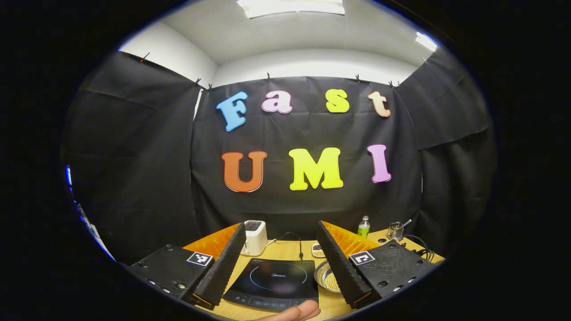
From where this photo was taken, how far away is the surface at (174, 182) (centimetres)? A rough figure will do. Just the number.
72
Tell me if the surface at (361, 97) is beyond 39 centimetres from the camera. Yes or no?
Yes.
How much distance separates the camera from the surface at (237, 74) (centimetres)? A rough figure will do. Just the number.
164
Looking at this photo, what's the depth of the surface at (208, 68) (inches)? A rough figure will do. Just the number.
62
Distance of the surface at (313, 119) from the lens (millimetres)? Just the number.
935
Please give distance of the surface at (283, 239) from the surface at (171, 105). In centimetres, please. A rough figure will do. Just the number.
134
